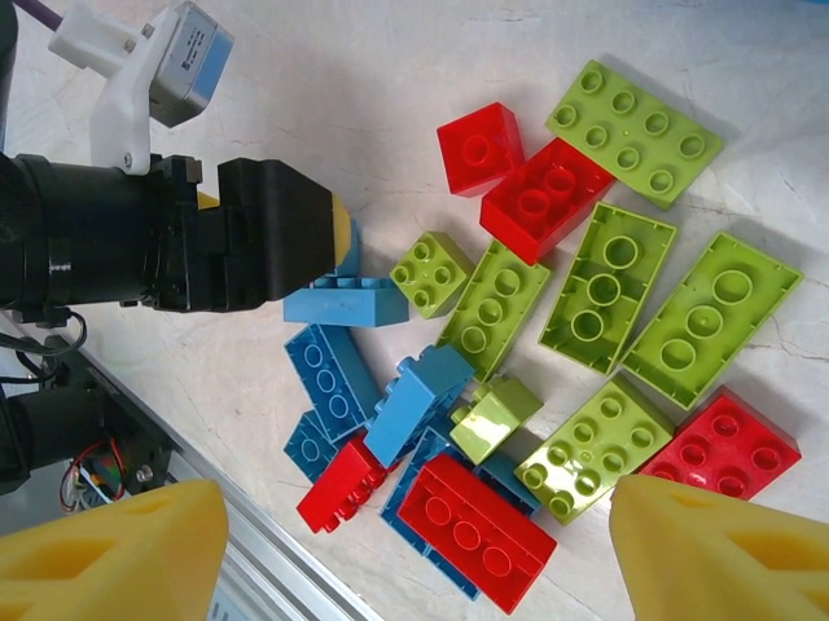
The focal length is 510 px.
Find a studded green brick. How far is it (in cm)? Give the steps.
Position in the image: (433, 272)
Edge pixels: (411, 300), (457, 247)
Apparent size = sqrt((457 - 411)**2 + (300 - 247)**2) = 70 px
Real size ~ 3.5 cm
Depth = focal length * real size / apparent size = 510 * 3.5 / 70 = 25.5 cm
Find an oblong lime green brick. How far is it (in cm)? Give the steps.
Position in the image: (735, 285)
Edge pixels: (657, 388), (762, 252)
Apparent size = sqrt((762 - 657)**2 + (388 - 252)**2) = 172 px
Real size ~ 6.4 cm
Depth = focal length * real size / apparent size = 510 * 6.4 / 172 = 19.0 cm
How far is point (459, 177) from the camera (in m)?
0.231
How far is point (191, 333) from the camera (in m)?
0.381
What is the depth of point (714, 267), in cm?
19.4
